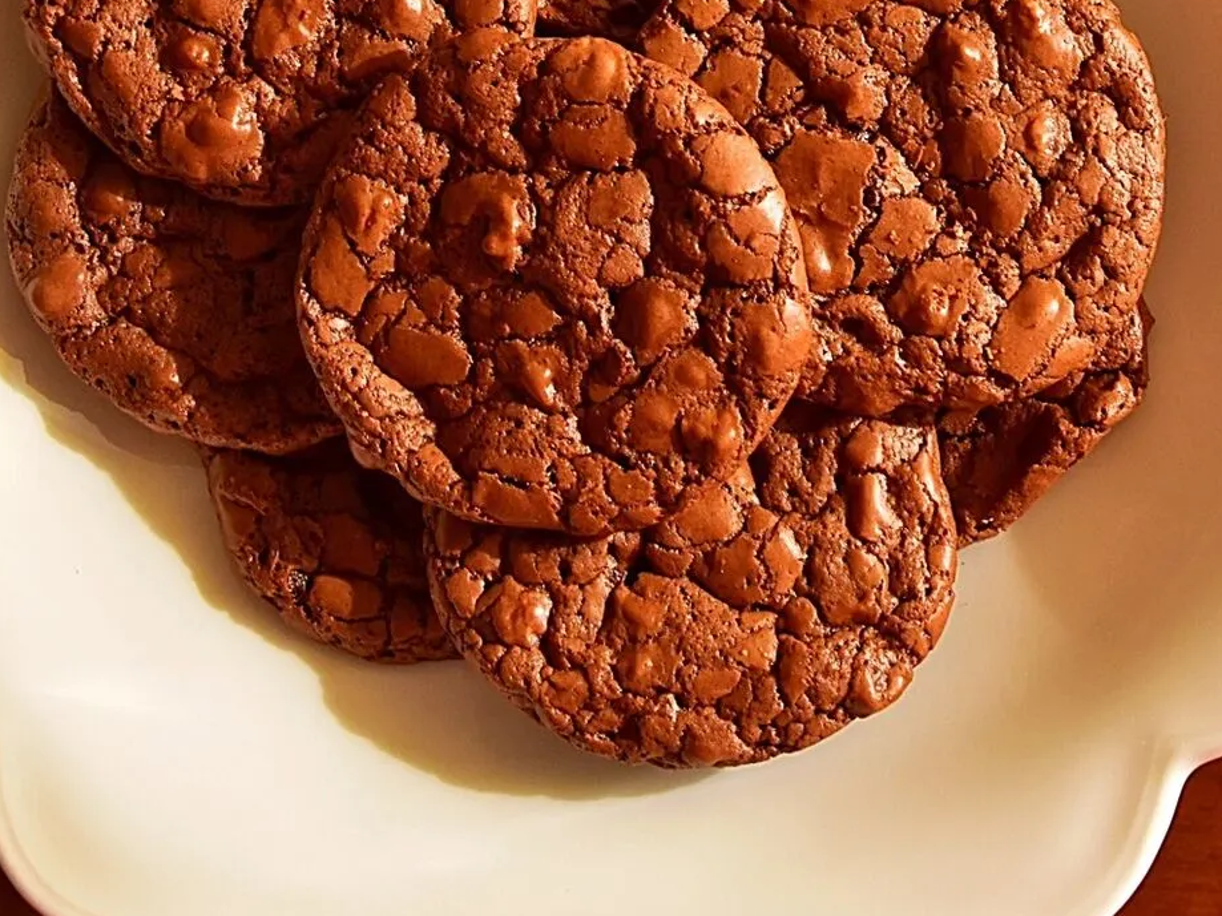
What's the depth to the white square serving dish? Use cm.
38.7

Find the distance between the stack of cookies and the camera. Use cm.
35.4

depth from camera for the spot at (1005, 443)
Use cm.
38.6

